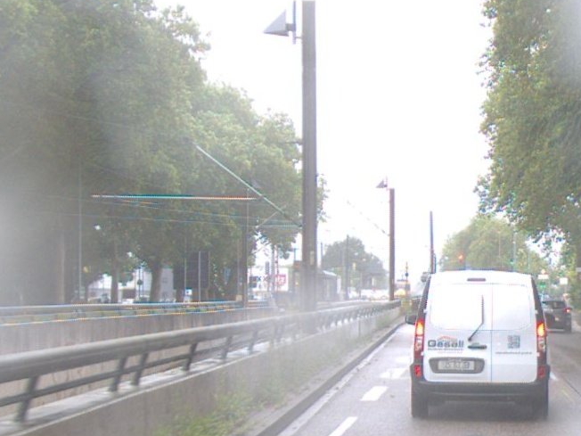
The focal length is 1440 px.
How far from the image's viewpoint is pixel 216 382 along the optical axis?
14.6 meters

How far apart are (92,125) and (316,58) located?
171 feet

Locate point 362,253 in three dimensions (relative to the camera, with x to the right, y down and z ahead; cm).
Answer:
(85, 40, 1696)

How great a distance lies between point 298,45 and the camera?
2811cm

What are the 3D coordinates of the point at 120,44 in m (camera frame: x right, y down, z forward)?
(-8.17, -8.06, 72.32)

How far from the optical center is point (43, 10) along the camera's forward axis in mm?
68383

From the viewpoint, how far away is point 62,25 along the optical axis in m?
71.1

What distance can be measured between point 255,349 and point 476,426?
11.2 feet

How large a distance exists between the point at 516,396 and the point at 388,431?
1.57 m

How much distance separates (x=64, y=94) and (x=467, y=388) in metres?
58.5

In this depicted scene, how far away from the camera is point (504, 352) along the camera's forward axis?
1687cm

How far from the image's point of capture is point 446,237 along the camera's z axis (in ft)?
55.6

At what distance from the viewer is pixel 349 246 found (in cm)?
1703

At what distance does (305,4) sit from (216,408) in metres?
14.7

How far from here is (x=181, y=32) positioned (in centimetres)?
7826

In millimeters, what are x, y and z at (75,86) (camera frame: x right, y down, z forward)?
(-10621, -6236, 74495)

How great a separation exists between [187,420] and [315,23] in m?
16.3

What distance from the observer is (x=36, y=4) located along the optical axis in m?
67.7
